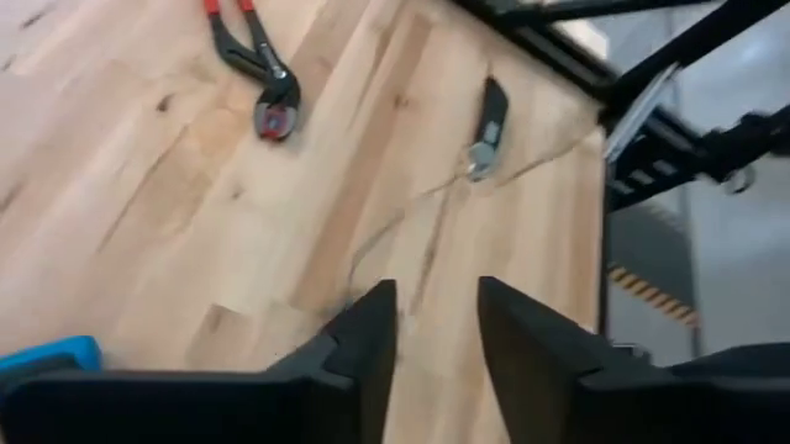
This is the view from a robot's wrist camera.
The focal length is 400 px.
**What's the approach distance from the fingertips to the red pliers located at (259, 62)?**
333 millimeters

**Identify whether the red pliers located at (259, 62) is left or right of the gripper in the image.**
left

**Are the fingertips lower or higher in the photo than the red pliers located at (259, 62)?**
lower

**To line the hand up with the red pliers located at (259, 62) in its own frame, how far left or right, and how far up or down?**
149 millimeters left / 73 millimeters up

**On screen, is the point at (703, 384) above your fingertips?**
no

